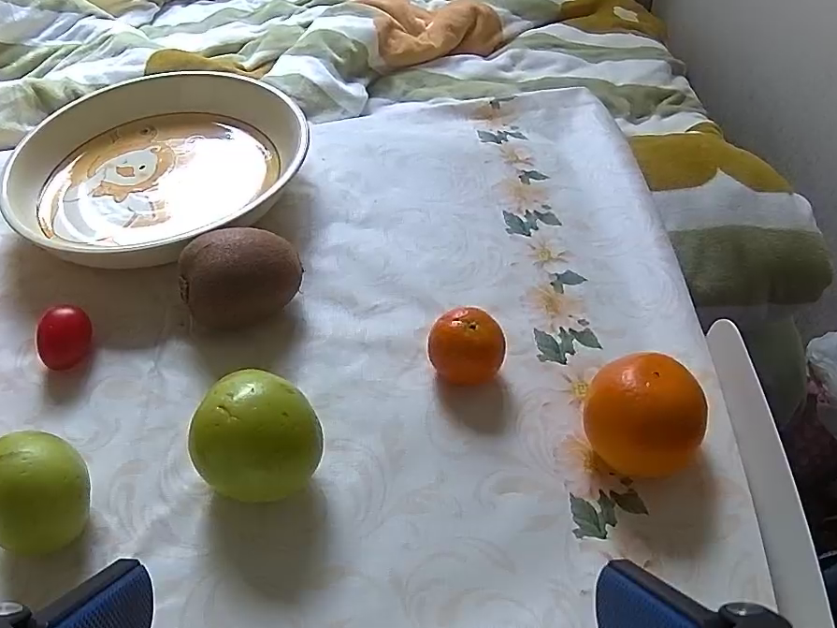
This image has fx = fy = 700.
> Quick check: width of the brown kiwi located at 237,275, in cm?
6cm
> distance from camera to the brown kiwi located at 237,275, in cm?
32cm
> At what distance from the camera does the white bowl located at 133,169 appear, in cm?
41cm
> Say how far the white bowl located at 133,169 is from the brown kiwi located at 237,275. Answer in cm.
16cm
